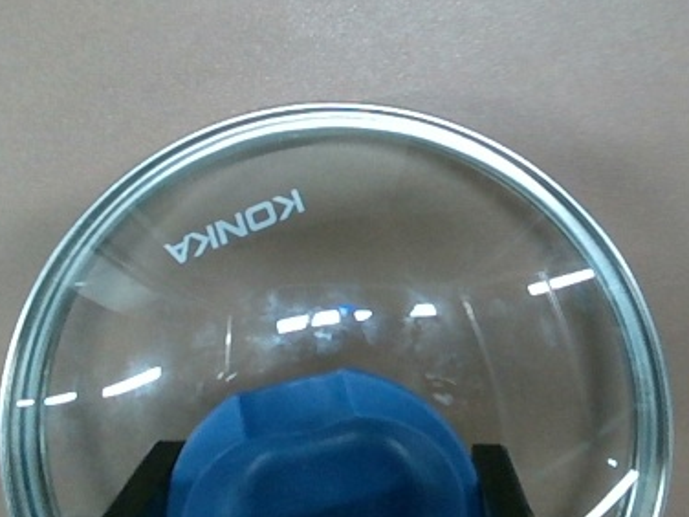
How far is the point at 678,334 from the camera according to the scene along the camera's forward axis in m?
0.203

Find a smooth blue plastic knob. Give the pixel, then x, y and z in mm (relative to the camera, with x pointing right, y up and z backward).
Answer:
(325, 499), at (-3, -46, -139)

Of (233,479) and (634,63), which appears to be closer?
(233,479)

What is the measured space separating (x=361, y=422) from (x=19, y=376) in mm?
104

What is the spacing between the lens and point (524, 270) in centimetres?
19.4

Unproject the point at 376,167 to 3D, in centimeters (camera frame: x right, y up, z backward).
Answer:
(0.9, 2.5, -19.1)

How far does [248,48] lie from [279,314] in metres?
0.074

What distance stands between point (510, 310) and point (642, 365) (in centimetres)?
3.7

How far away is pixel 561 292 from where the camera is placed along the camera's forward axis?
0.194 metres

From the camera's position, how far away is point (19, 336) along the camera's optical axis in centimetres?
19.2

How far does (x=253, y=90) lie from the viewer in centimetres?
19.5

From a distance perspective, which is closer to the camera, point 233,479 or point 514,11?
point 233,479

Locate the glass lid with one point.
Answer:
(332,290)

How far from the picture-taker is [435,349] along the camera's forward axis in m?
0.200

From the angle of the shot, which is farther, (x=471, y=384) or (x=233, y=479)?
(x=471, y=384)

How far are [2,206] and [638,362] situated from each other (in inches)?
7.05

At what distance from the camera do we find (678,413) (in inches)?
8.18

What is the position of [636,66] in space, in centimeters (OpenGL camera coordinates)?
(8.1, 5.3, -18.8)

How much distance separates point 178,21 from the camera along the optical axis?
0.192 m
